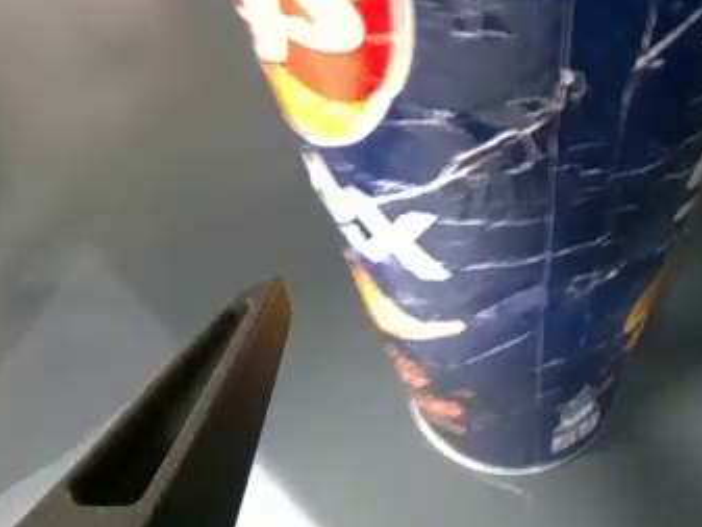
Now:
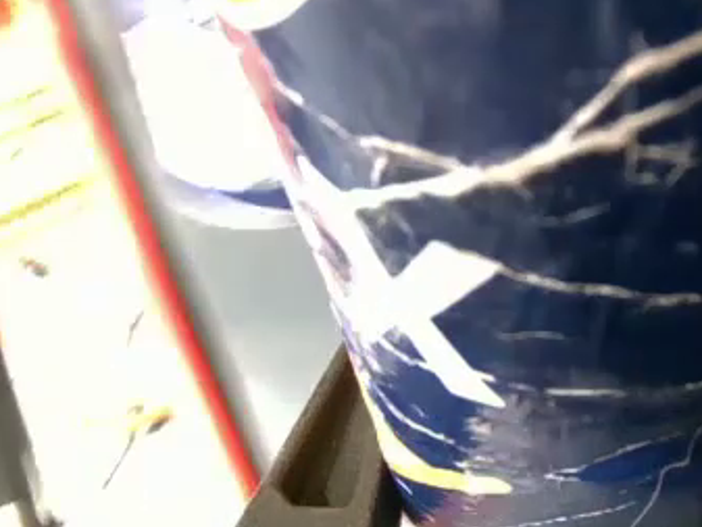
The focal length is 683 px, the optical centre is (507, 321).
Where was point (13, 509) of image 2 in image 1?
out of view
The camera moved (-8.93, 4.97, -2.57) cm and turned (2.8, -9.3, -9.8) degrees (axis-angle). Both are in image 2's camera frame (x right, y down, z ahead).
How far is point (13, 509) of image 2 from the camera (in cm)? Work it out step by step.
In image 1: out of view, so can't triangulate
Depth ≈ 37.7 cm
